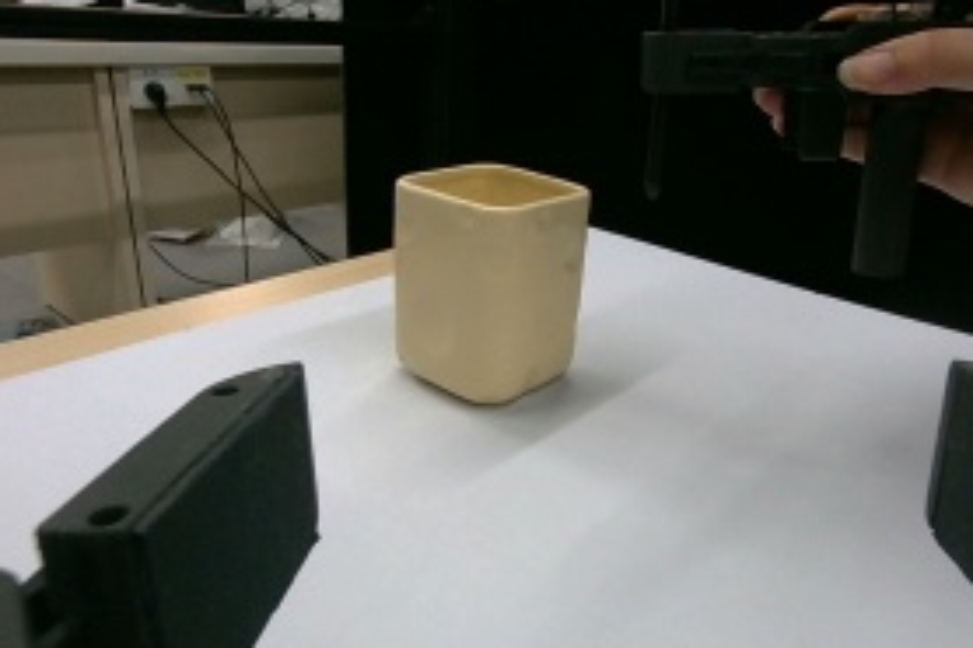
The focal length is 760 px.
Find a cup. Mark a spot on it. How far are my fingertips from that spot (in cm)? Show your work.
Where the fingertips would meet: at (628, 397), depth ≈ 11.4 cm
Cup: at (488, 218), depth ≈ 35.7 cm
Forward = object depth - fingertip depth = 35.7 - 11.4 = 24.3 cm
Right of the fingertips ≈ -4.5 cm
Down from the fingertips ≈ -6.8 cm
Straight-line distance = sqrt(forward^2 + right^2 + down^2) = sqrt(24.3^2 + (-4.5)^2 + (-6.8)^2) = 25.6 cm
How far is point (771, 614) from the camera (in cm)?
28.6
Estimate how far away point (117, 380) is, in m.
0.40
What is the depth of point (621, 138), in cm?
126.7
